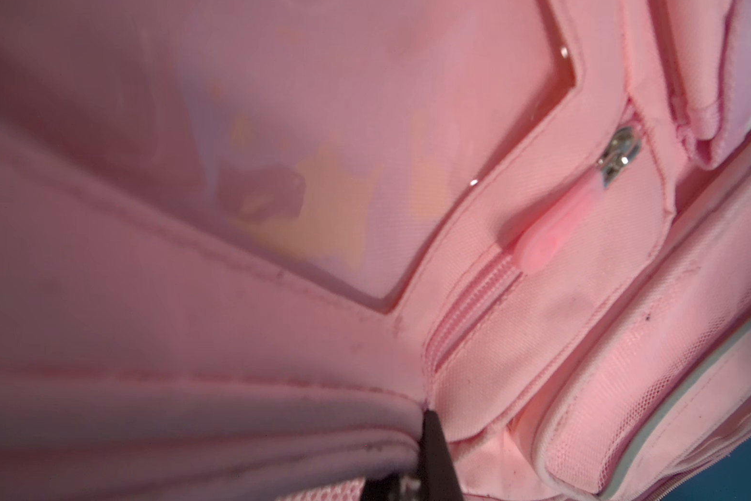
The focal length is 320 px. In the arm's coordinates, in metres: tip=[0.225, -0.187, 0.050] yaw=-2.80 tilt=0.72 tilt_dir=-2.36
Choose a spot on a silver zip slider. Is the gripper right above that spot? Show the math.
Silver zip slider: at (623, 147)
Where the gripper would land: (409, 408)
Gap right in the image ≈ 0.045 m
Gap up in the image ≈ 0.070 m
Image right, in the arm's axes = (cos(yaw), sin(yaw)) = (cos(-2.80), sin(-2.80)) = (-0.942, -0.335)
Image up, in the arm's axes = (-sin(yaw), cos(yaw)) = (0.335, -0.942)
Move = gap right × image right + gap up × image up = 0.045 × (-0.942, -0.335) + 0.070 × (0.335, -0.942) = (-0.019, -0.081) m
Goal = tip + move = (0.225, -0.187) + (-0.019, -0.081) = (0.206, -0.268) m
Distance to move = √((-0.019)² + (-0.081)²) = 0.083 m
Lined up (within 0.02 m)? 0.083 ≥ 0.02, so no
